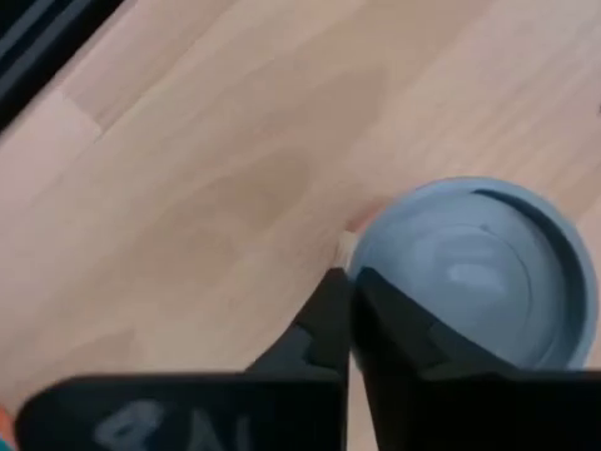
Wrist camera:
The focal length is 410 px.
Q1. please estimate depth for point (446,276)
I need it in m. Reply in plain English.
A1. Estimated at 0.106 m.

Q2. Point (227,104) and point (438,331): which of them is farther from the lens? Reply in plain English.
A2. Point (227,104) lies farther out.

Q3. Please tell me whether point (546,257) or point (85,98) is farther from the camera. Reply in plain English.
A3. The farther one is point (85,98).

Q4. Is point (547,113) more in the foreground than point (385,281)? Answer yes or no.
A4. No

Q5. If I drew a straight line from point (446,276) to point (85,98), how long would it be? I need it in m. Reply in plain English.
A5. ~0.188 m

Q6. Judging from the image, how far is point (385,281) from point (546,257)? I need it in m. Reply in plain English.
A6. About 0.045 m, straight-line.

